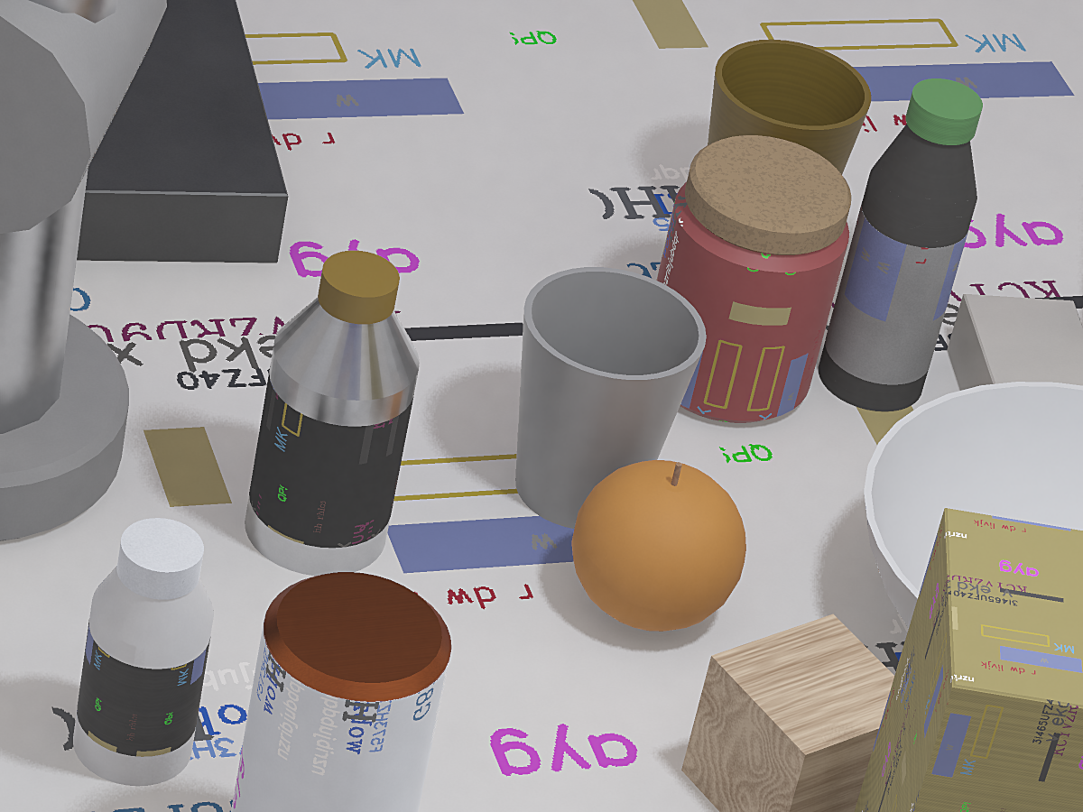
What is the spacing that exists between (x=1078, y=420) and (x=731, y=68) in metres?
0.232

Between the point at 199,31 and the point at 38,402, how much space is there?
297 millimetres

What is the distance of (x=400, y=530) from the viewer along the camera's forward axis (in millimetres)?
1677

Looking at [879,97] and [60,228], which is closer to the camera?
[60,228]

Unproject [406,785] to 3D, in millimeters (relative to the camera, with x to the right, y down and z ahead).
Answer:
(-47, 133, 1455)

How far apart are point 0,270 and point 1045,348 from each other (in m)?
0.479

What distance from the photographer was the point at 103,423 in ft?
5.389

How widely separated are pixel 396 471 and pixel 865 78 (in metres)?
0.465

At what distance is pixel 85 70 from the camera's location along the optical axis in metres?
1.506

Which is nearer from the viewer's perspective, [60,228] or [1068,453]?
[60,228]

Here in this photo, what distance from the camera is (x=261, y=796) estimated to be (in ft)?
4.786

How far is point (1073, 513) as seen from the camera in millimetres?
1730

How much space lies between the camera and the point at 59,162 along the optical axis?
1516 millimetres

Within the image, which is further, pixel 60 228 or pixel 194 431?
pixel 194 431

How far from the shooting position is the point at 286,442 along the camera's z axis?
1613 mm

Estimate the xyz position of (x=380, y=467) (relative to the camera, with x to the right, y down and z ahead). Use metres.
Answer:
(-0.063, 0.024, 1.621)

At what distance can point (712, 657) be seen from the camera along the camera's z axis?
1556 millimetres
